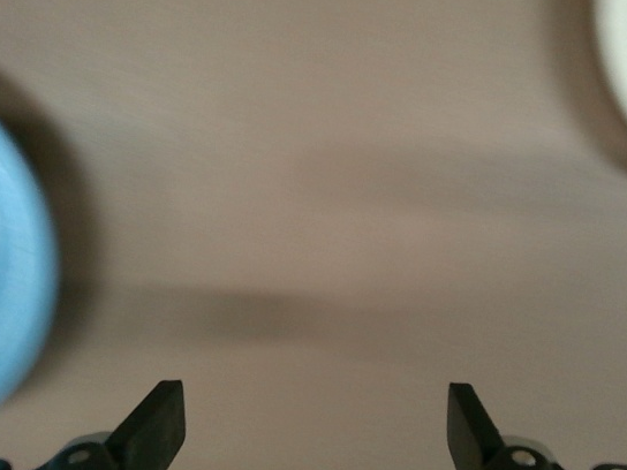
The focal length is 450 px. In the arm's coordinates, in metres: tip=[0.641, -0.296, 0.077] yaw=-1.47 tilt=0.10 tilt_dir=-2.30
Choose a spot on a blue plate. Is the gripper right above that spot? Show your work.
Blue plate: pixel (13, 245)
Where the gripper would land: (314, 329)
Gap right in the picture: about -0.143 m
Gap up in the picture: about 0.053 m
Picture right, in the arm's axes = (cos(yaw), sin(yaw)) = (cos(-1.47), sin(-1.47)) = (0.101, -0.995)
Picture up, in the arm's axes = (-sin(yaw), cos(yaw)) = (0.995, 0.101)
Move = gap right * picture right + gap up * picture up = -0.143 * (0.101, -0.995) + 0.053 * (0.995, 0.101) = (0.038, 0.148) m
New position = tip + move = (0.641, -0.296) + (0.038, 0.148) = (0.679, -0.148) m
Length of the move = sqrt(0.038^2 + 0.148^2) = 0.153 m
Lined up (within 0.02 m)? 0.153 >= 0.02, so no
